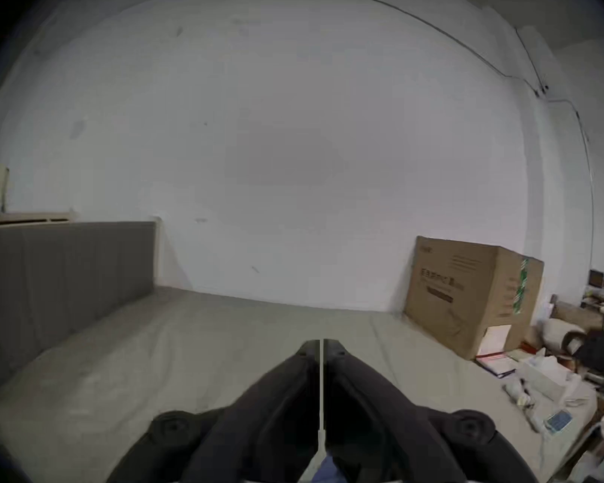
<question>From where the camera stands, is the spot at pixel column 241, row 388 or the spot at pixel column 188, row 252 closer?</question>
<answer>spot at pixel column 241, row 388</answer>
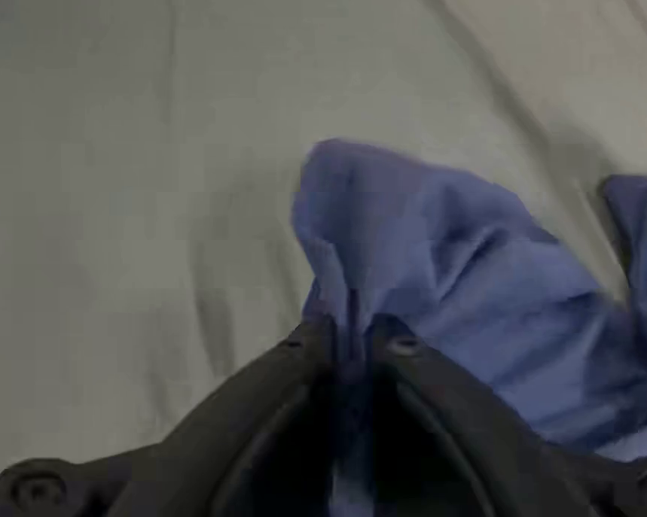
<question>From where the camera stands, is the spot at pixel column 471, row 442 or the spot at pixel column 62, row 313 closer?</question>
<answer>spot at pixel column 471, row 442</answer>
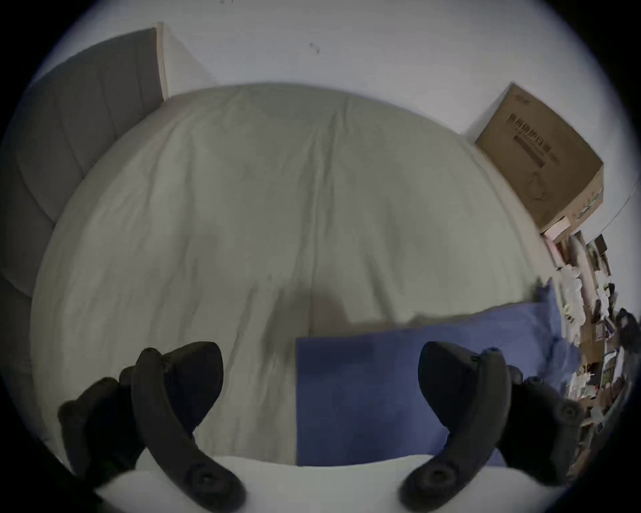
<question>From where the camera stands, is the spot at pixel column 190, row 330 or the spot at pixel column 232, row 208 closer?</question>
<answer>spot at pixel column 190, row 330</answer>
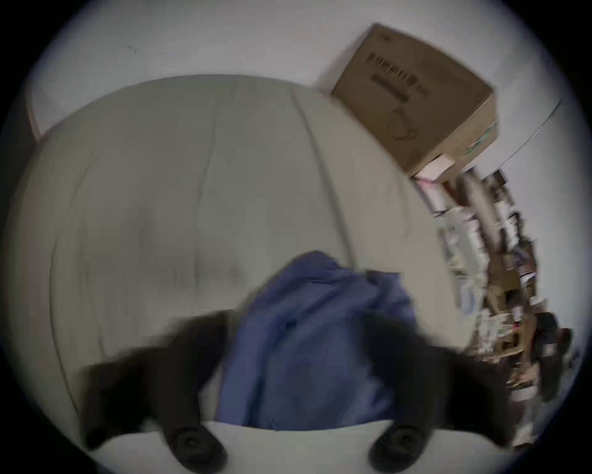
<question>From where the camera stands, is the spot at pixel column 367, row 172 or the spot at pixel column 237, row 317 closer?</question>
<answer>spot at pixel column 237, row 317</answer>
